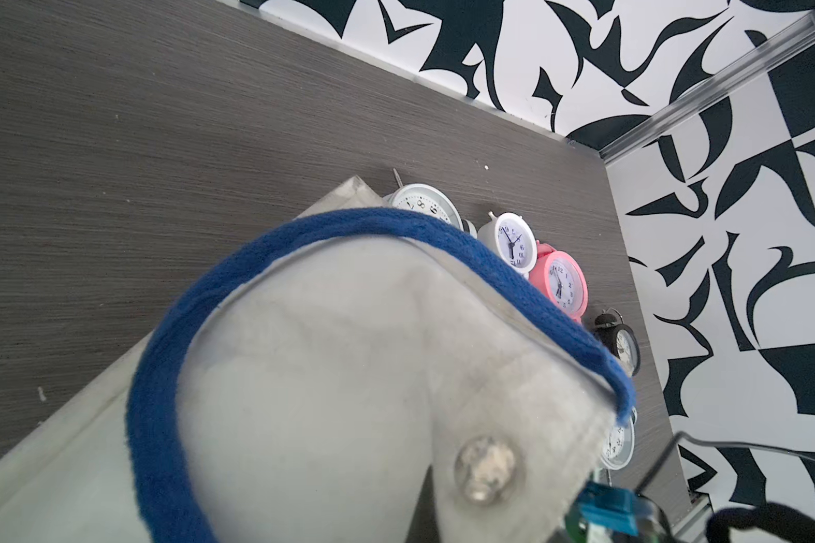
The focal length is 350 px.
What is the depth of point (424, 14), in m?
0.47
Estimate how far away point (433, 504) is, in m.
0.08
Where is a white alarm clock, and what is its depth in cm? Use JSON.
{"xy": [505, 235], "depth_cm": 49.7}
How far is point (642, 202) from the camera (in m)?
0.81
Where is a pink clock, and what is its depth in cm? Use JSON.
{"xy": [556, 274], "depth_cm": 53.9}
